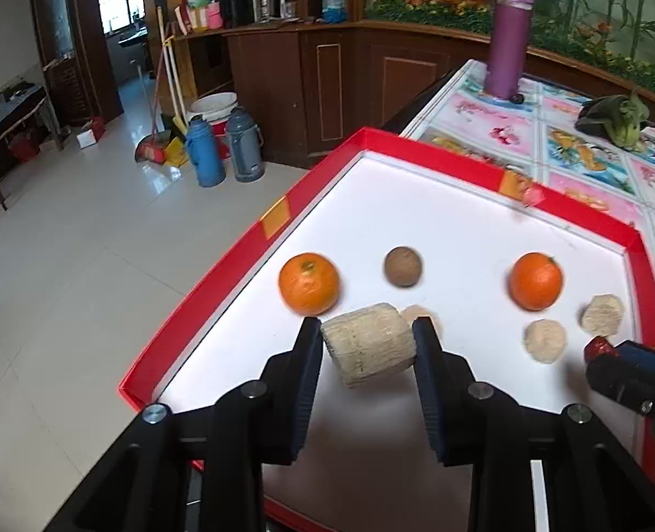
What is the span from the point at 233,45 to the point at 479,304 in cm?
156.6

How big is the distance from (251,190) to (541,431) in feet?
5.150

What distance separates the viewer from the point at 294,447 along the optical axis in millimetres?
70

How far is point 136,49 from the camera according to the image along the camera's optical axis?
2934 millimetres

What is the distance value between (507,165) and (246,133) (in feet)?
4.363

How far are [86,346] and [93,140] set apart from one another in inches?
83.23

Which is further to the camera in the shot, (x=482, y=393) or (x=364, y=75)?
(x=364, y=75)

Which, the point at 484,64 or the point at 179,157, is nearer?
the point at 484,64

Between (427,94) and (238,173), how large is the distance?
4.217 ft

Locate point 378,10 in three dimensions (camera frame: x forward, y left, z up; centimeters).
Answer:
(106.6, -18.0, 104.2)

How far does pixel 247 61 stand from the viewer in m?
1.276

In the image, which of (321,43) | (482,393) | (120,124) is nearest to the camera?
(482,393)

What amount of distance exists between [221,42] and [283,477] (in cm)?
210.3

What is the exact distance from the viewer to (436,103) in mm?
364

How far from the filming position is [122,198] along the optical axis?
1.591m

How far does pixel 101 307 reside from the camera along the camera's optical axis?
110.4 centimetres

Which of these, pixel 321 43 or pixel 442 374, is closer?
pixel 442 374

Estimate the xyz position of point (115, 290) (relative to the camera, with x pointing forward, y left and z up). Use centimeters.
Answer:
(116.2, 86.8, -11.1)

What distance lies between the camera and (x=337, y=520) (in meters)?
0.109

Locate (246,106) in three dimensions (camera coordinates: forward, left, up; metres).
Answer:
(1.477, 0.414, 0.771)

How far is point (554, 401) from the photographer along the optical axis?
0.131 meters

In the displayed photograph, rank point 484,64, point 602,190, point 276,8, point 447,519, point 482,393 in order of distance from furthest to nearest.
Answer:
point 276,8, point 484,64, point 602,190, point 447,519, point 482,393

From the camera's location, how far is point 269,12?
1.251 metres
